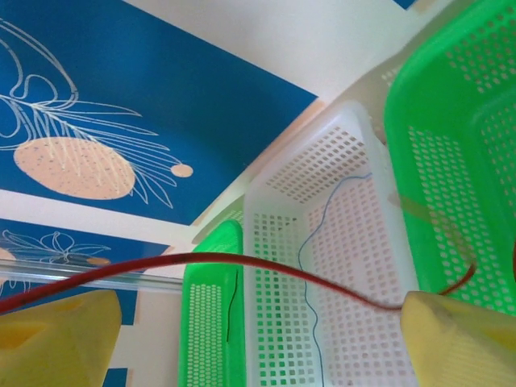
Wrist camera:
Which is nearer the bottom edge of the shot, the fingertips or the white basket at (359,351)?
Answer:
the white basket at (359,351)
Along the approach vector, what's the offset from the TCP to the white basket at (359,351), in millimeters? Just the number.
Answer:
195
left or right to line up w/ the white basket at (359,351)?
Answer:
right
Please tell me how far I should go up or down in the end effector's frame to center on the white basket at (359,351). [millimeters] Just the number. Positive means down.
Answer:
280
